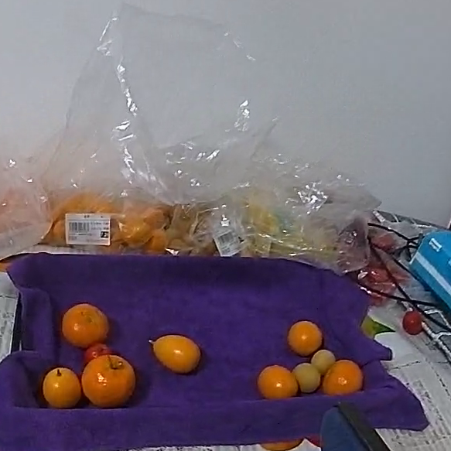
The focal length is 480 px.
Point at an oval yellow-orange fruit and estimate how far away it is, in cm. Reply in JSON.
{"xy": [177, 352], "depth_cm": 41.3}
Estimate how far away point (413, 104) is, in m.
0.625
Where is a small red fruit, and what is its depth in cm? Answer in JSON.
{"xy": [94, 352], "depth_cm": 40.8}
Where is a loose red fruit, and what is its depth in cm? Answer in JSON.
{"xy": [411, 320], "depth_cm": 50.1}
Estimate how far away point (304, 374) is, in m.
0.408
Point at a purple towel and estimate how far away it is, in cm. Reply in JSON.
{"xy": [209, 298], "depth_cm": 51.5}
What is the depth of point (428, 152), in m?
0.676
